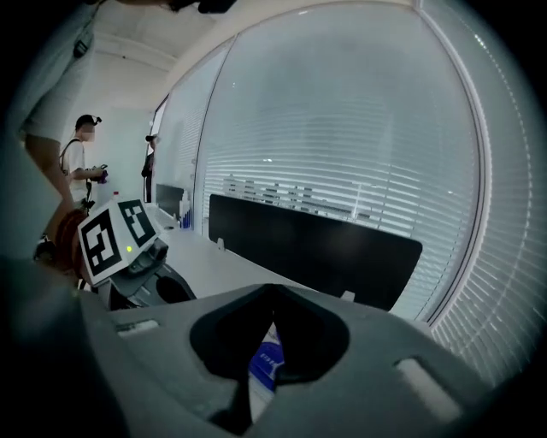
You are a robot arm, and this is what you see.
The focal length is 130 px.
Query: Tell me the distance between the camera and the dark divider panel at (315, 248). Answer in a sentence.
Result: The dark divider panel at (315, 248) appears at a camera distance of 0.382 metres.
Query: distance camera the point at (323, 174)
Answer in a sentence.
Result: In camera coordinates, the point at (323, 174) has a depth of 0.364 metres.
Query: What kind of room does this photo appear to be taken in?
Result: It appears to be an office-like room with a white desk beside large windows with blinds.
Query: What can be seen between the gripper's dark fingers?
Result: A blue and white object
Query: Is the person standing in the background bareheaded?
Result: No, they have dark headwear on.
